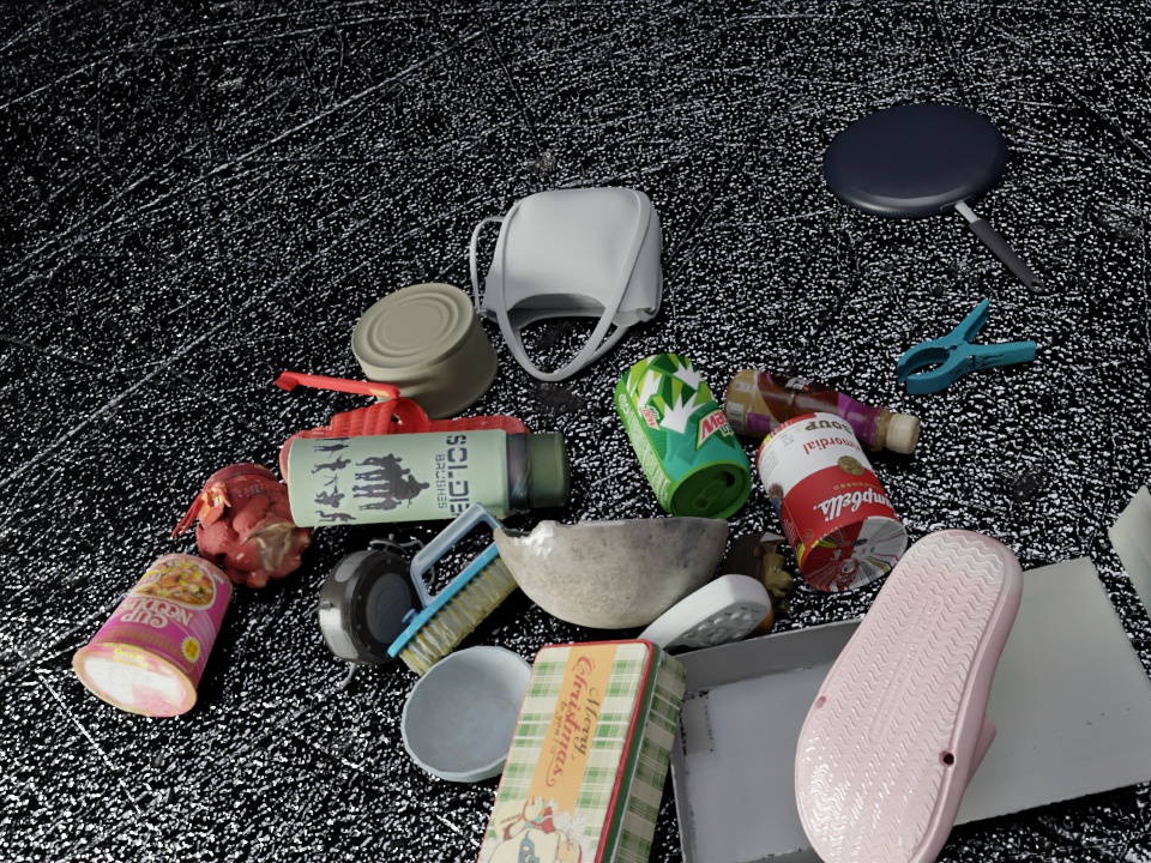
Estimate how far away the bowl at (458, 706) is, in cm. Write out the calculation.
Edges: (472, 646), (472, 783)
Actual span parallel to the image plane ≈ 10.2 cm
Span in pixels = 783 − 646 = 137 px
Focal length ≈ 1100 px
Depth = focal length × actual span / span in pixels = 1100 × 10.2 / 137 = 81.9 cm
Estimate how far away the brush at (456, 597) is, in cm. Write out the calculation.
Edges: (388, 654), (497, 547)
Actual span parallel to the image plane ≈ 12.4 cm
Span in pixels = √((497 − 388)² + (654 − 547)²) = 153 px
Depth = focal length × actual span / span in pixels = 1100 × 12.4 / 153 = 89.2 cm
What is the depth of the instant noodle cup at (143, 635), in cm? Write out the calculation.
Edges: (223, 573), (110, 705)
Actual span parallel to the image plane ≈ 14.4 cm
Span in pixels = √((223 − 110)² + (705 − 573)²) = 174 px
Depth = focal length × actual span / span in pixels = 1100 × 14.4 / 174 = 91.0 cm
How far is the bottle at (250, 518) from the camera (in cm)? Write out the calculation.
Edges: (202, 488), (300, 564)
Actual span parallel to the image plane ≈ 11.0 cm
Span in pixels = √((300 − 202)² + (564 − 488)²) = 124 px
Depth = focal length × actual span / span in pixels = 1100 × 11.0 / 124 = 97.6 cm
